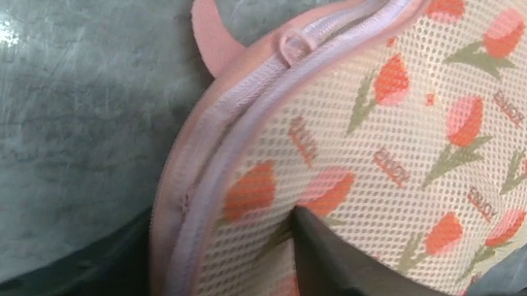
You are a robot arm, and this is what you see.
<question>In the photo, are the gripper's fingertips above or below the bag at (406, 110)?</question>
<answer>below</answer>
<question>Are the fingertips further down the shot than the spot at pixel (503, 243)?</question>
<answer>no</answer>
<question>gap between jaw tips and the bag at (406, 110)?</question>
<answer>roughly 7.9cm</answer>
